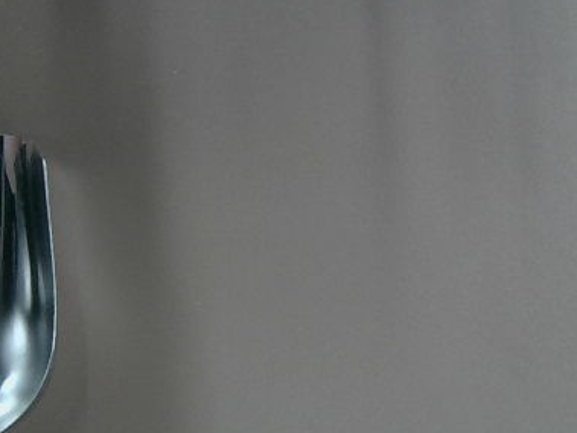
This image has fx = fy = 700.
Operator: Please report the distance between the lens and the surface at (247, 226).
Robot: 13.7 inches
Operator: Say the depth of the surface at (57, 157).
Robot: 13.9 inches
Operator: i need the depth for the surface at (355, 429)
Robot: 13.6 inches
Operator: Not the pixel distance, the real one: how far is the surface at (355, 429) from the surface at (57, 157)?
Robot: 7.9 inches
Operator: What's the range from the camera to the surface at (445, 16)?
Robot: 13.6 inches
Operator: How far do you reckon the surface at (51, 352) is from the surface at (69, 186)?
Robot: 3.3 inches
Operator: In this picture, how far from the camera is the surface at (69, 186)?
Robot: 13.9 inches
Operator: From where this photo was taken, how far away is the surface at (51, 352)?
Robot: 12.6 inches
